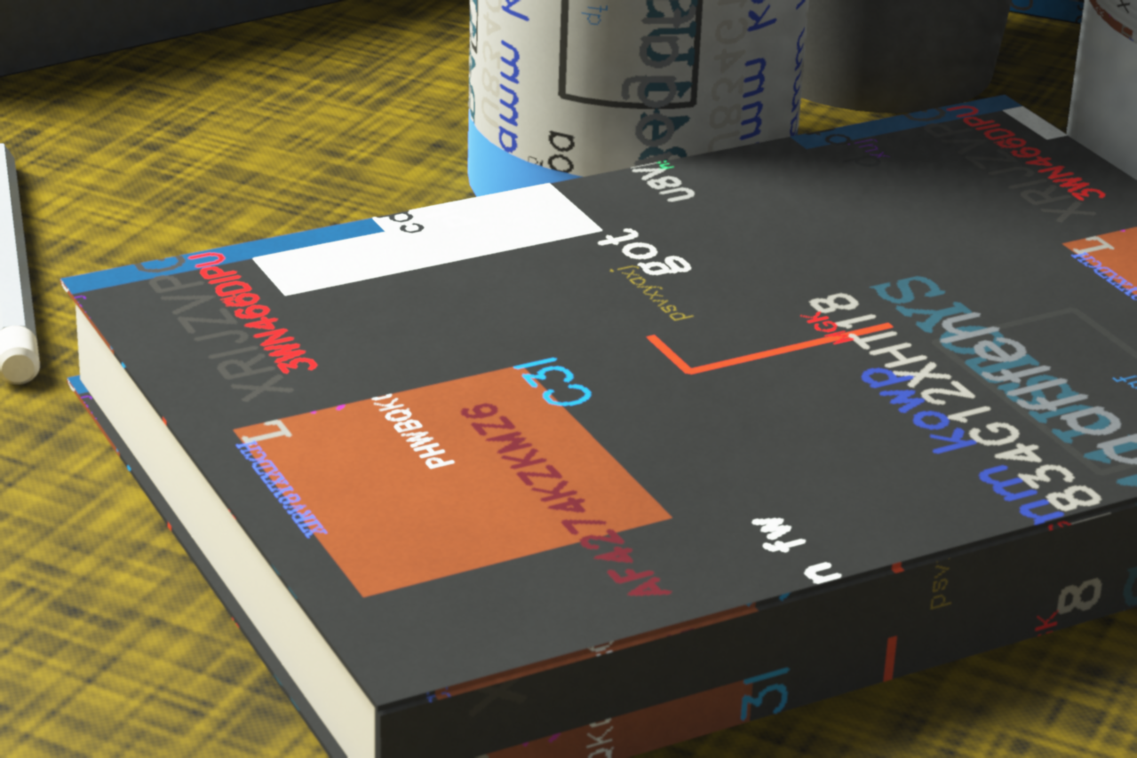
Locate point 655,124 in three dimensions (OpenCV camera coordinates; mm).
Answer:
(17, -49, 523)

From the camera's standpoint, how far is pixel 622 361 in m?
0.46

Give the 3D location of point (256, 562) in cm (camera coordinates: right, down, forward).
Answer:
(-4.7, 2.8, 41.3)

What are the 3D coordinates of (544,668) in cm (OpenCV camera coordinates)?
(-0.3, 4.0, 38.1)

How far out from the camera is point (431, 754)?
14.88 inches

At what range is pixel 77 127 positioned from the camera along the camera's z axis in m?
0.58

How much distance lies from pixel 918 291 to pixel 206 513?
5.26 inches

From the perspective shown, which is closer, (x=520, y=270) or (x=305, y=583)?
(x=305, y=583)

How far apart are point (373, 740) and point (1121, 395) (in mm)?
146

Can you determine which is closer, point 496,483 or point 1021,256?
point 496,483

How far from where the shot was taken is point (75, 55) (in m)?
0.61

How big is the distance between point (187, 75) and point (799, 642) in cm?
25.6

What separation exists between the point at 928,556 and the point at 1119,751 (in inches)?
1.56

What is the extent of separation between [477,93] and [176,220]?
0.07 meters

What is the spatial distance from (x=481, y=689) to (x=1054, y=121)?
26.9 centimetres

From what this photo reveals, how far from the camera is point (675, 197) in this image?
20.07 inches

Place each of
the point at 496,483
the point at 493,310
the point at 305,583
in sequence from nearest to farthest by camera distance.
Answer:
the point at 305,583
the point at 496,483
the point at 493,310

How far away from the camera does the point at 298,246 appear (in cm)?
48.7

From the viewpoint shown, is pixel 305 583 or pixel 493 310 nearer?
pixel 305 583

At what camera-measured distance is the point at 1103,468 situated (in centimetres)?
43.1

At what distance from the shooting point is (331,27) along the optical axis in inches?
24.75

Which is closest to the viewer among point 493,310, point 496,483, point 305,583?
point 305,583

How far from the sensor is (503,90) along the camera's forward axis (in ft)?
1.75
